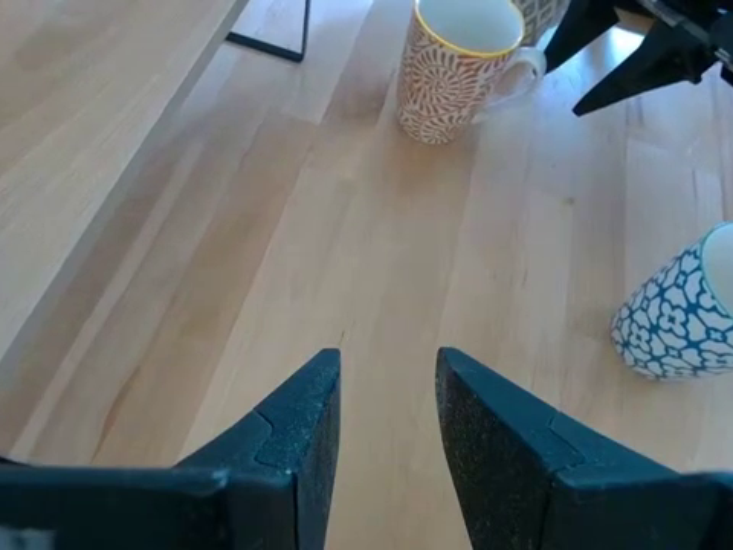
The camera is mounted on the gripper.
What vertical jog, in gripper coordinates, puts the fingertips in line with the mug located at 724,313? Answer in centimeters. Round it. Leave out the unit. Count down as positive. 6
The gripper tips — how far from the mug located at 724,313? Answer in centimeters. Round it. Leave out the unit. 27
